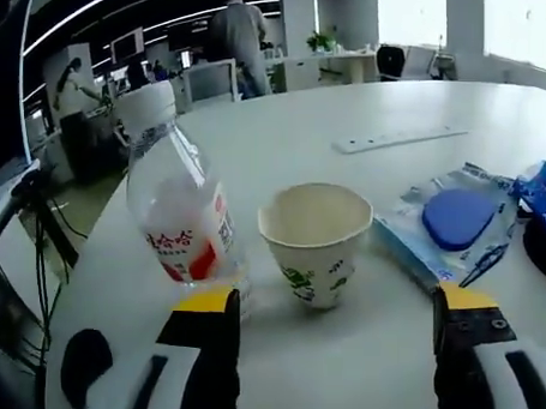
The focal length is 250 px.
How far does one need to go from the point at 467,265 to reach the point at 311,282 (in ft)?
0.464

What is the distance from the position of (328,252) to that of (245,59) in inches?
97.50

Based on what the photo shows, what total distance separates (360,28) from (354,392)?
530.1cm

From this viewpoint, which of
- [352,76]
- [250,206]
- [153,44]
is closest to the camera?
[250,206]

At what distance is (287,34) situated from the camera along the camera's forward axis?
459.2cm

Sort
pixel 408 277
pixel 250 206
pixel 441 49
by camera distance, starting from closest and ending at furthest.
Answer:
pixel 408 277 → pixel 250 206 → pixel 441 49

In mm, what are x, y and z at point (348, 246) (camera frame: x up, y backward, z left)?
(-25, -142, -43)

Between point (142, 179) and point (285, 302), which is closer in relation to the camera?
point (142, 179)

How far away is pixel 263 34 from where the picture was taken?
2186 millimetres

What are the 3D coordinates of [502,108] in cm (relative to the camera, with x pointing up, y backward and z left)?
(30.1, -51.4, -71.3)

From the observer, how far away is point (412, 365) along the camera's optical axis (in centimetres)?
13.0

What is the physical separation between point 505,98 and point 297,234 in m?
1.047

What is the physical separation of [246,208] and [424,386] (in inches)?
10.67

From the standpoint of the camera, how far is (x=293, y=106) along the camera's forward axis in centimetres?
69.7

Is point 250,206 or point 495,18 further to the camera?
point 495,18

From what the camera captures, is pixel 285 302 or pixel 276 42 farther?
pixel 276 42

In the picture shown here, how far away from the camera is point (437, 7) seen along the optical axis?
1.951 metres

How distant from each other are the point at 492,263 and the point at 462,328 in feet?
0.557

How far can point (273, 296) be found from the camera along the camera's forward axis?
20.9 cm

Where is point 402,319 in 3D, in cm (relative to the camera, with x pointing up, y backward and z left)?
(-9.1, -16.2, -9.4)

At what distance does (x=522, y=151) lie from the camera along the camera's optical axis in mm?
304

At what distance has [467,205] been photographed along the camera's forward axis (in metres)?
0.222

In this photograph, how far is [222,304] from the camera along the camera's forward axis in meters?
0.103
